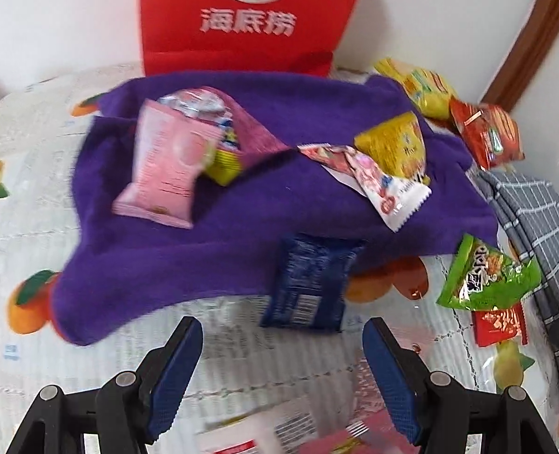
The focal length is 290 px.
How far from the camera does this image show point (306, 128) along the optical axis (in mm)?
278

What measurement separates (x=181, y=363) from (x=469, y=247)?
0.235 meters

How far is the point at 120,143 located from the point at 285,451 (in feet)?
0.763

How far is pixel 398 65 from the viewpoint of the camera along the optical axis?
1.157ft

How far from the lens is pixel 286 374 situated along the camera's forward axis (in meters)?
0.152

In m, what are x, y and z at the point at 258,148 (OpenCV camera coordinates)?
(-0.017, -0.062, 0.217)

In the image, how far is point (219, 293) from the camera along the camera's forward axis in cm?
16.8

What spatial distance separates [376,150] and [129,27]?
36.4cm

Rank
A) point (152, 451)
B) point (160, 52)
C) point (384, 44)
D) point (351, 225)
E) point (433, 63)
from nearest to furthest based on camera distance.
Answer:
1. point (152, 451)
2. point (351, 225)
3. point (160, 52)
4. point (384, 44)
5. point (433, 63)

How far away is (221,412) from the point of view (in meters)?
0.132

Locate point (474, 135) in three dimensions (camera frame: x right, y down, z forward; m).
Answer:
(0.282, -0.139, 0.329)

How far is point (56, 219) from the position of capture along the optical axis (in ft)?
0.570

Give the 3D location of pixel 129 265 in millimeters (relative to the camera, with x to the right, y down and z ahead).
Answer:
(-80, 19, 136)

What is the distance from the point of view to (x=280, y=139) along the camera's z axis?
0.259 m

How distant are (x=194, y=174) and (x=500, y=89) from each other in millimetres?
691

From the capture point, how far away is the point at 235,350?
0.154 m

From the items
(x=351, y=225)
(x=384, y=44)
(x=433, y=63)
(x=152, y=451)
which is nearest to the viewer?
(x=152, y=451)

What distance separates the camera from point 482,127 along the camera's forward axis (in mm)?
323

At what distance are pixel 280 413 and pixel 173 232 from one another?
131mm

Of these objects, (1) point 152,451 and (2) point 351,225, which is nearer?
(1) point 152,451

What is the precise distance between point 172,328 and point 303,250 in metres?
0.090

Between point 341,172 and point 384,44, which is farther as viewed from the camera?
point 384,44

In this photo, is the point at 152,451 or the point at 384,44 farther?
the point at 384,44
